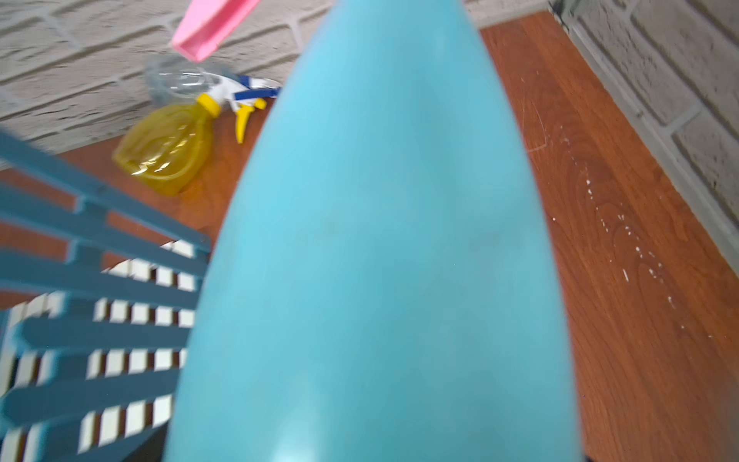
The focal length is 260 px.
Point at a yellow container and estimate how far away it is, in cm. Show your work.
Position in the image: (163, 151)
Opposite edges: (143, 182), (193, 104)
Apparent size = sqrt((193 - 143)^2 + (182 - 104)^2) = 93 px
True size ≈ 12.6 cm
Depth = focal length * true size / apparent size = 260 * 12.6 / 93 = 35.2 cm
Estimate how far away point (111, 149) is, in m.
0.474
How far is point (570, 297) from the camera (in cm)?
25.6
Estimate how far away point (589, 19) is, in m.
0.353
